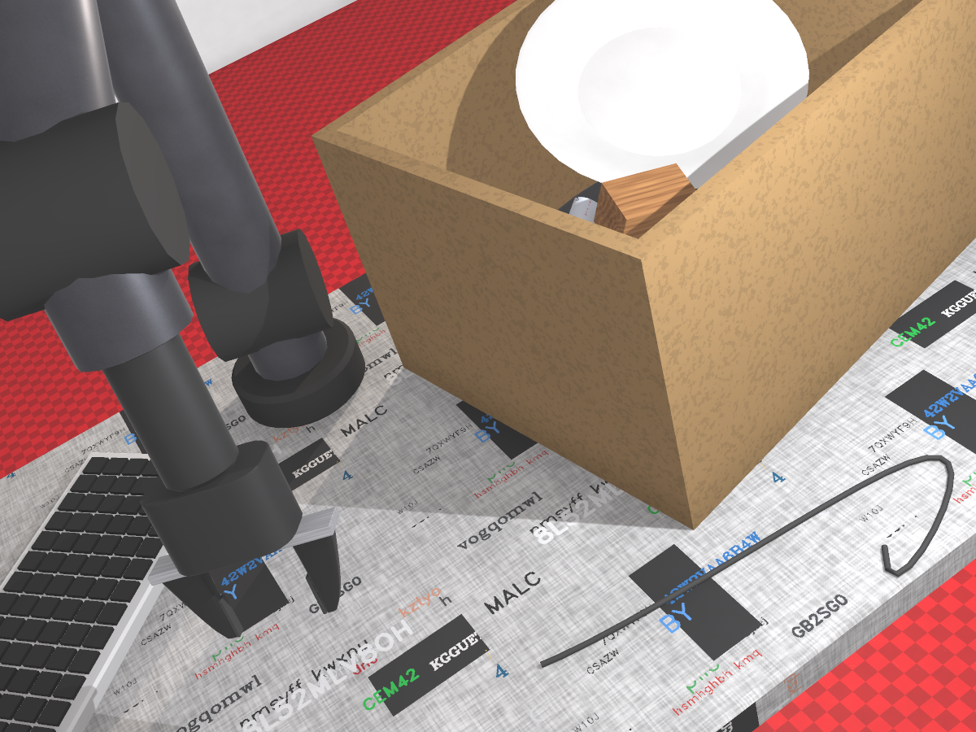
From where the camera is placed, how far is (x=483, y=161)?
86.8 centimetres

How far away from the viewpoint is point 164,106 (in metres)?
0.72

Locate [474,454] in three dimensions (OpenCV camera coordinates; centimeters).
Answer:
(-1.0, 6.5, 81.1)

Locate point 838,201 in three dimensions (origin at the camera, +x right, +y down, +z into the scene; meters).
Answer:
(0.218, -0.102, 0.688)

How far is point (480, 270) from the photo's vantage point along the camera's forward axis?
0.70 metres

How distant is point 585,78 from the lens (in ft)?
2.58

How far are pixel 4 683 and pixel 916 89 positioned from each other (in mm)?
711

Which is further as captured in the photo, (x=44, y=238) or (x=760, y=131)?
(x=760, y=131)

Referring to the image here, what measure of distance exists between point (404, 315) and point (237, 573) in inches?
8.85

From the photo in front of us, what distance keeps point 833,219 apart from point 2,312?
0.48m

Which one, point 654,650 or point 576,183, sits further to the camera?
point 576,183

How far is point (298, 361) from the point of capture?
34.15 inches

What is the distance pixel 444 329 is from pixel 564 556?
7.46 inches

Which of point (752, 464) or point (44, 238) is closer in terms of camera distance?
point (44, 238)

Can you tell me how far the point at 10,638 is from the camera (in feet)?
2.52

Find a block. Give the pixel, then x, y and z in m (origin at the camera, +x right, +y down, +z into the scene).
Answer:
[641,199], at (0.092, -0.100, 0.666)

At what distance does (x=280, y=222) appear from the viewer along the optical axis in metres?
2.97

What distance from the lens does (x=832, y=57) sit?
89.5 cm
